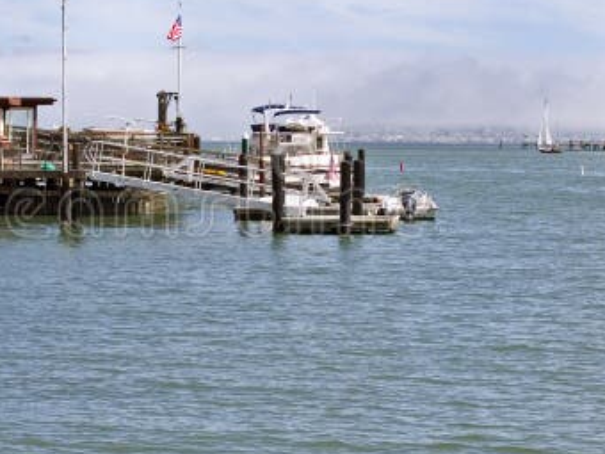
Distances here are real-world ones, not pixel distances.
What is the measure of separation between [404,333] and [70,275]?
51.8 ft

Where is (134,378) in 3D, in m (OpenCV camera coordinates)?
(-3.22, 2.90, 32.06)

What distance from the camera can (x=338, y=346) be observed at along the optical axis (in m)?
37.7

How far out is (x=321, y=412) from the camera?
28881 millimetres

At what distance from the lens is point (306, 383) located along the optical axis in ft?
105

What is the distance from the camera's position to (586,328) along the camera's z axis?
42.4 meters

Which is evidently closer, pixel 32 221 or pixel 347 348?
pixel 347 348

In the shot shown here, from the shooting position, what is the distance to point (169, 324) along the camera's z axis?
40724 millimetres

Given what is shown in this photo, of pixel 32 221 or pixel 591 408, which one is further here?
pixel 32 221

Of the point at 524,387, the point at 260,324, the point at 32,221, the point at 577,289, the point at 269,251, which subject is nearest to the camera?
the point at 524,387

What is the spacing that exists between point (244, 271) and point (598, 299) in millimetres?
11968

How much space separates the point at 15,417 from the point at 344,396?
6.36m

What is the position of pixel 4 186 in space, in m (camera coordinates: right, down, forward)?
(-13.93, -1.91, 77.81)

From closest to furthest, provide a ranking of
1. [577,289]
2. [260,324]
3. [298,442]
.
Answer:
[298,442] < [260,324] < [577,289]

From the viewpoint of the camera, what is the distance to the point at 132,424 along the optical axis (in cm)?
2716

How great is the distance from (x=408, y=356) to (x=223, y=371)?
15.6ft

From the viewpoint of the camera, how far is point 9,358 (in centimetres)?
3414

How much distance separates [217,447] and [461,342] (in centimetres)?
1418

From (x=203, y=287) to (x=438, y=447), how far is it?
24.5 metres

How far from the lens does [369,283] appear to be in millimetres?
52146

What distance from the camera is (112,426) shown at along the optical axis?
88.3 ft

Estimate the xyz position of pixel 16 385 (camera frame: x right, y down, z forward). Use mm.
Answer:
(-5250, 2919, 30689)

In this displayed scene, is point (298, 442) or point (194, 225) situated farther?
point (194, 225)
